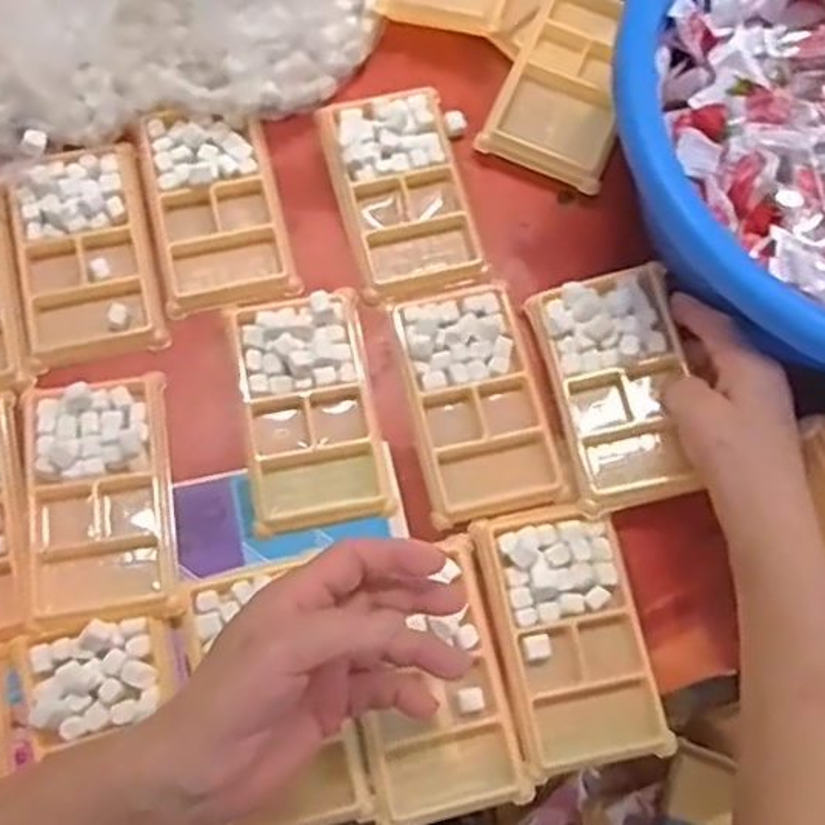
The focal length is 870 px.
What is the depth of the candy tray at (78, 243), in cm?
52.3
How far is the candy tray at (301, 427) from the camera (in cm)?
49.7
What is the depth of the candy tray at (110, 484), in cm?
47.6
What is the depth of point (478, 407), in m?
0.48
